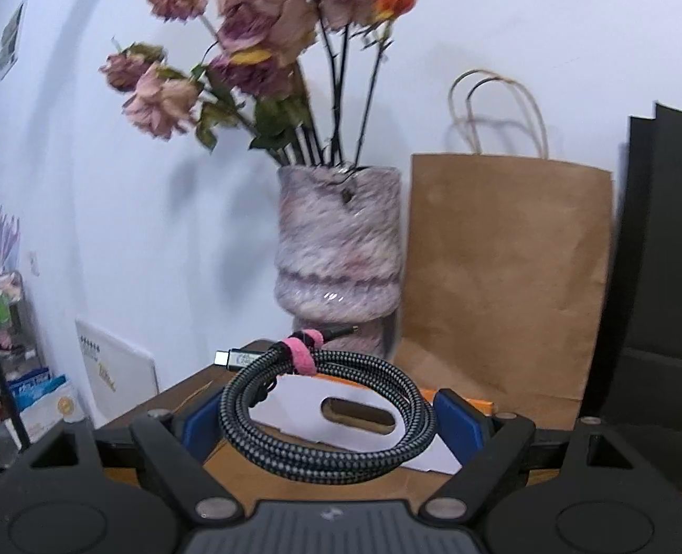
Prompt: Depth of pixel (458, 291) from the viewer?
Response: Roughly 14.3 inches

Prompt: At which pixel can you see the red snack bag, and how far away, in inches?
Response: There isn't a red snack bag in this view.

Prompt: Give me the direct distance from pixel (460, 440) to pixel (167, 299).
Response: Roughly 27.4 inches

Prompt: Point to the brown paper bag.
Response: (505, 280)

